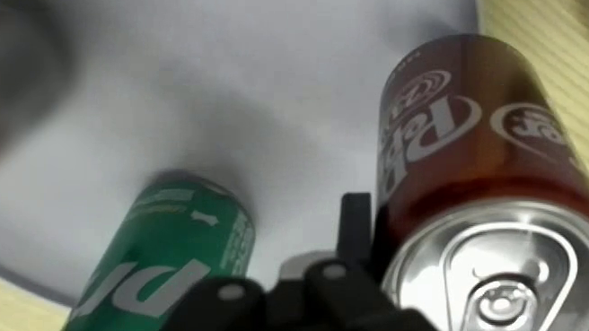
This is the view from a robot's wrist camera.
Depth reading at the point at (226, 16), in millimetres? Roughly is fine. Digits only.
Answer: 259
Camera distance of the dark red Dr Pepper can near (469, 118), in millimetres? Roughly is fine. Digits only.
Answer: 157
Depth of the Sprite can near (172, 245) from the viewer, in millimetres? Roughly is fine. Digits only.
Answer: 249
